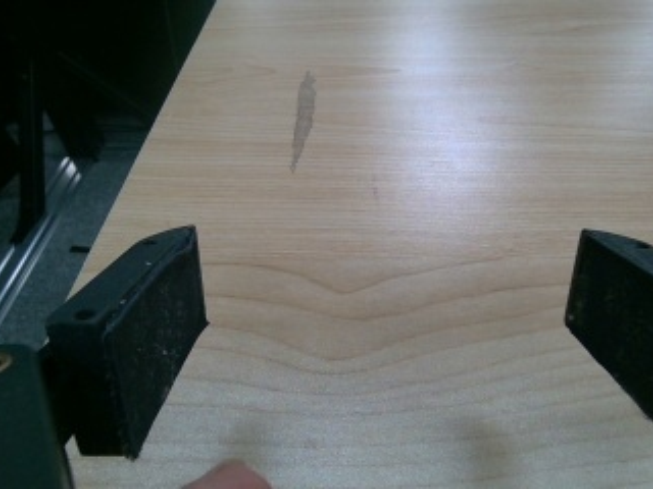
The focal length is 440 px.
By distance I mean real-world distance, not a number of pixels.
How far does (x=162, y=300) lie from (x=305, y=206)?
0.10m

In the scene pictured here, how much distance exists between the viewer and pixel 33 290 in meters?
1.04

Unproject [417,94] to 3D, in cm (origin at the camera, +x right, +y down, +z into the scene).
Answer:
(4.9, -8.1, 23.8)

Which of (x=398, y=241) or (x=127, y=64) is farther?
(x=127, y=64)

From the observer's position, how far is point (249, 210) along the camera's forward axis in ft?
0.59

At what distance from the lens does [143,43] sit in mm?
1195

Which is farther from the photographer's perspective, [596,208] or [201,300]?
[596,208]

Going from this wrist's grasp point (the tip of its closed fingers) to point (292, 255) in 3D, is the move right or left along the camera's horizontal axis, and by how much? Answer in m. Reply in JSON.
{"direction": "left", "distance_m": 0.025}

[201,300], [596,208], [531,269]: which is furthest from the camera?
[596,208]

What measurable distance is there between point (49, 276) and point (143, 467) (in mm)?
1129

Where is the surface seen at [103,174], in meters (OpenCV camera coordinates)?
(-0.653, -0.206, 1.314)

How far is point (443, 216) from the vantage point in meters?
0.17

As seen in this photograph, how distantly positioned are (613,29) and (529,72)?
0.334 feet

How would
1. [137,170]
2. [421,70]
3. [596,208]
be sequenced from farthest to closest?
[421,70] > [137,170] > [596,208]

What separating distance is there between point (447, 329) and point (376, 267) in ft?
0.11

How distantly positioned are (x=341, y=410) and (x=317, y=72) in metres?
0.20

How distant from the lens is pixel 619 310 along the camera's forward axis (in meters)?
0.08

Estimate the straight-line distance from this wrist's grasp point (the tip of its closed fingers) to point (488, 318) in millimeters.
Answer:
51

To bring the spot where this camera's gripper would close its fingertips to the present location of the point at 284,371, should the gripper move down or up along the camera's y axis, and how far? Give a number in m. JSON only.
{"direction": "down", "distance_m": 0.030}

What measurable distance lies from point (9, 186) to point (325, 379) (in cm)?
141.3

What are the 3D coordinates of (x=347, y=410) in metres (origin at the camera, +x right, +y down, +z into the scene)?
(0.006, 0.046, 0.122)

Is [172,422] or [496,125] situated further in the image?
[496,125]

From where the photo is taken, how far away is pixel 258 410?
4.85 inches

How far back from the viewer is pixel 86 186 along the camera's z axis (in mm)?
1278

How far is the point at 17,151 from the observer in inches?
42.30

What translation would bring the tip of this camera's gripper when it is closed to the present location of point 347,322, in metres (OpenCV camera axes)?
(-0.006, 0.018, 0.029)

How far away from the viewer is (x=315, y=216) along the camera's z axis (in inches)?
6.91
